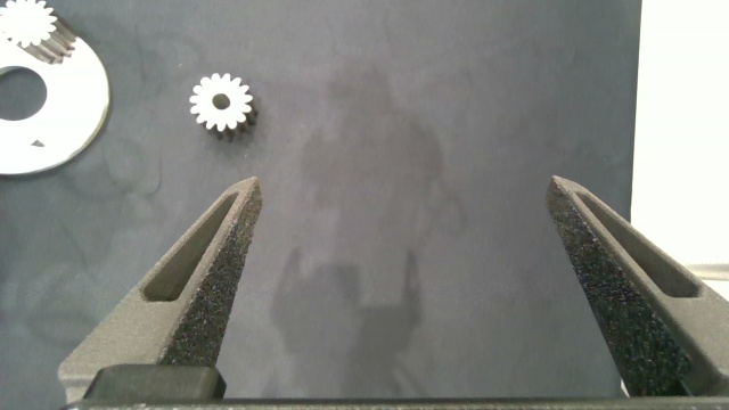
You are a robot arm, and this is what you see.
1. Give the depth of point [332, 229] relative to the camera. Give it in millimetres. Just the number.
336
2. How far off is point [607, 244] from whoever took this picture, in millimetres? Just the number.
92
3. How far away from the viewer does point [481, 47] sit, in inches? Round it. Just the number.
15
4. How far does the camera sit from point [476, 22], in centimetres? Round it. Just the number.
38
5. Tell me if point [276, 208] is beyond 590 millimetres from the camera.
No
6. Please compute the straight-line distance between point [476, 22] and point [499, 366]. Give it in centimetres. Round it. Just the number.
34
